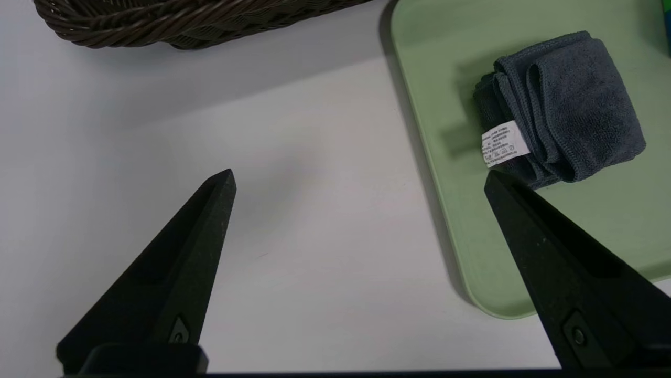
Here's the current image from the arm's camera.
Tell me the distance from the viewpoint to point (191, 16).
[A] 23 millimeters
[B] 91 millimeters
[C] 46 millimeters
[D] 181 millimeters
[D]
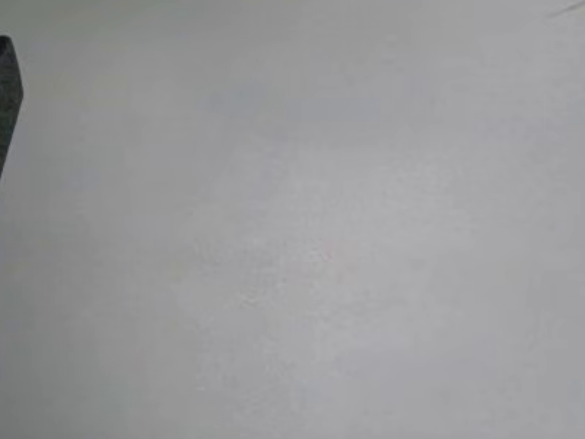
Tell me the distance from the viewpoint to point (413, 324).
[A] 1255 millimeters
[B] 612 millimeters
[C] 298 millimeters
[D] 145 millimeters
[C]
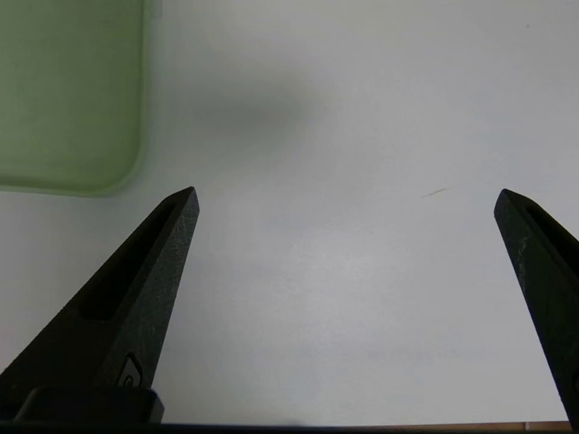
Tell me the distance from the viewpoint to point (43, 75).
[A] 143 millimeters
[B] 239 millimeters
[B]
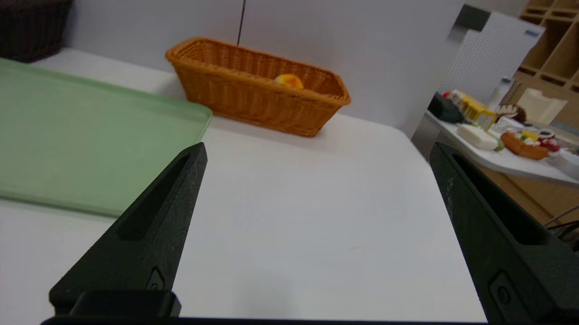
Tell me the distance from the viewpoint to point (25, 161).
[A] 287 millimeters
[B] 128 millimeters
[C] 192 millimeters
[A]
